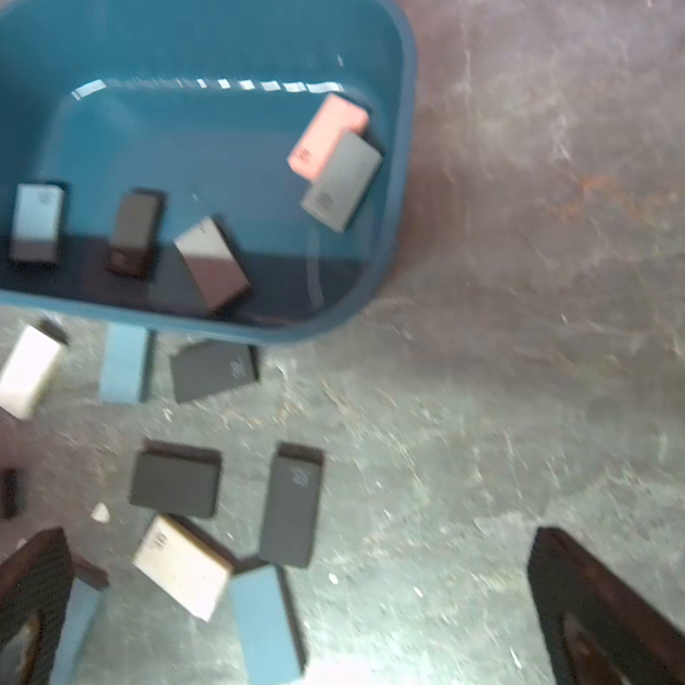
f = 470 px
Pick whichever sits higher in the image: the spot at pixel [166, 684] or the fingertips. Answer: The fingertips.
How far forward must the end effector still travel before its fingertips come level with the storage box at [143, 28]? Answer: 0.236 metres.
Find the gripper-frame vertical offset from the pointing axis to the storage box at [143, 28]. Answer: Up: 0.095 metres.
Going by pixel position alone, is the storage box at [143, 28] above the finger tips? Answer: Yes.
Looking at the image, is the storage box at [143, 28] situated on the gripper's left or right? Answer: Left.
